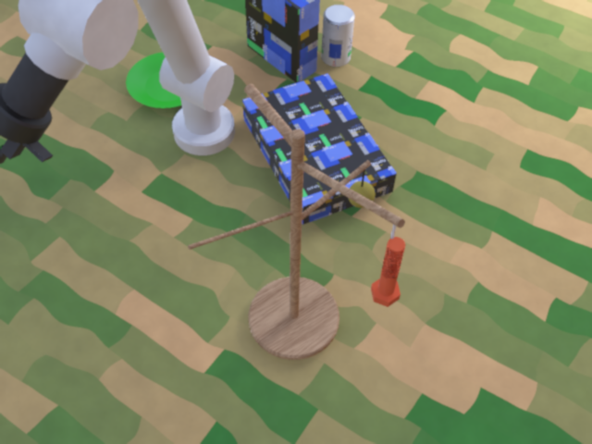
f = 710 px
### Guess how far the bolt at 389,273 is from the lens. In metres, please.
0.79

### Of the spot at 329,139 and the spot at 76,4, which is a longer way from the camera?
spot at 329,139

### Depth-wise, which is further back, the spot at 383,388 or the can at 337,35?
can at 337,35

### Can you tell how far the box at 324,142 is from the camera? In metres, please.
1.37

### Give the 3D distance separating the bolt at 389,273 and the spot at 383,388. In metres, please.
0.41

